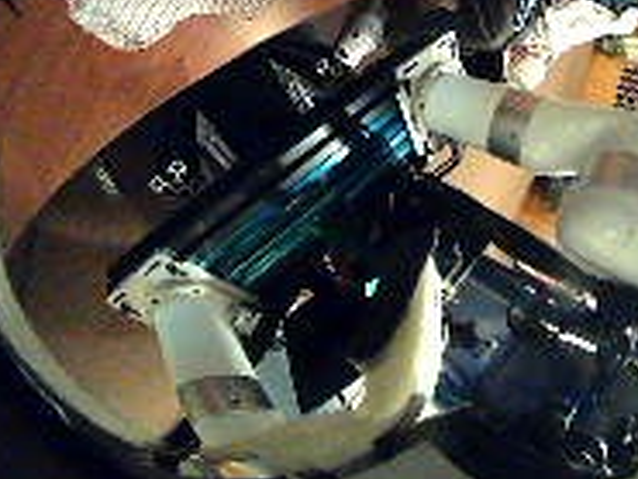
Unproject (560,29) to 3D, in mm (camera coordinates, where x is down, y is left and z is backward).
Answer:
(-582, -786, -407)

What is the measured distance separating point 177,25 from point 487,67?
35.45 inches

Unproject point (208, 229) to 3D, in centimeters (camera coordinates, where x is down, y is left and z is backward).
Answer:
(-0.2, 12.4, -31.6)

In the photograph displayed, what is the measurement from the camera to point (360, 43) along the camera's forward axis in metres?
0.751

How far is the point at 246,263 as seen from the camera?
1.208 ft

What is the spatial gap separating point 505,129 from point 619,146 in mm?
124

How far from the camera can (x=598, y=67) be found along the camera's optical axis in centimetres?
241.9

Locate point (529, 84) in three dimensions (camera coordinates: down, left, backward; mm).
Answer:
(-424, -674, -556)

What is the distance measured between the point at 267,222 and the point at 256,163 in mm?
76

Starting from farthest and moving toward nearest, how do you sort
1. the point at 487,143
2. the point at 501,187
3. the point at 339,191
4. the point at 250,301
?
1. the point at 501,187
2. the point at 250,301
3. the point at 339,191
4. the point at 487,143

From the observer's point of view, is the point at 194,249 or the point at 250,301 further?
the point at 250,301

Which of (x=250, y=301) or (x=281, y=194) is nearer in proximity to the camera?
(x=281, y=194)

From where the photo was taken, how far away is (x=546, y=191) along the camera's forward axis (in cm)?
341.8

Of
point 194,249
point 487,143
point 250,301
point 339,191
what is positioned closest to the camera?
point 487,143

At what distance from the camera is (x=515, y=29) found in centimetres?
43.0

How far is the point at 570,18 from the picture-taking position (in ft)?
1.263

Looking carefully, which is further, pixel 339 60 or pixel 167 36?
pixel 339 60

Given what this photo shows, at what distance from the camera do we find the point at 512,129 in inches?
8.44

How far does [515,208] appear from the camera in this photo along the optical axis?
11.644 ft

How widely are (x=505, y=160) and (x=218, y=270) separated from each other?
37.5 centimetres

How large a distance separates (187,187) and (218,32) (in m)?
0.207

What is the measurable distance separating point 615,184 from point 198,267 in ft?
1.387

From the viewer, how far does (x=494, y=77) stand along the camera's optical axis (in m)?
0.613
